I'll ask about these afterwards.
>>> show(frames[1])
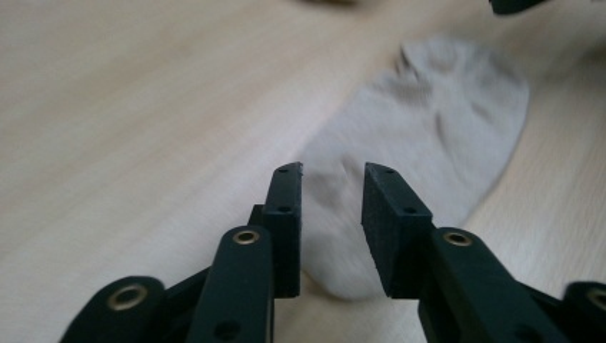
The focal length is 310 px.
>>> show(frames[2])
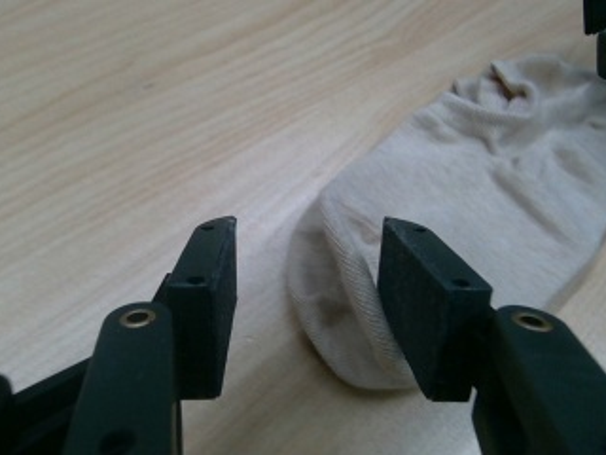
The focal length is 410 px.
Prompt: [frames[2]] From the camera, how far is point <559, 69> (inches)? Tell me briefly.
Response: The photo places point <559, 69> at a depth of 8.3 in.

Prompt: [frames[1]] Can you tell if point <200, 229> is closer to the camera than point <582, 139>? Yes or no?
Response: Yes

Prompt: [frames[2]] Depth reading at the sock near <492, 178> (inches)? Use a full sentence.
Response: The distance from the camera to the sock near <492, 178> is 6.9 in.

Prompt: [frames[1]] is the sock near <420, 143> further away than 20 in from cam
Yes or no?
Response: No

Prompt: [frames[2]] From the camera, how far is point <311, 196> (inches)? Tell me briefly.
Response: Point <311, 196> is at a depth of 6.7 in.

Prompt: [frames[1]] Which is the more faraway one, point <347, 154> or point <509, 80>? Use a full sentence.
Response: Comparing point <509, 80> and point <347, 154>, the more distant object is point <509, 80>.

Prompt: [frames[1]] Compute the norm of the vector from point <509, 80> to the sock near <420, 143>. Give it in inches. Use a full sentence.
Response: The 3D distance between point <509, 80> and the sock near <420, 143> comes to 3.4 in.

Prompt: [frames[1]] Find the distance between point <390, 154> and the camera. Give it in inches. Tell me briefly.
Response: Point <390, 154> lies at roughly 6.4 in from the camera.

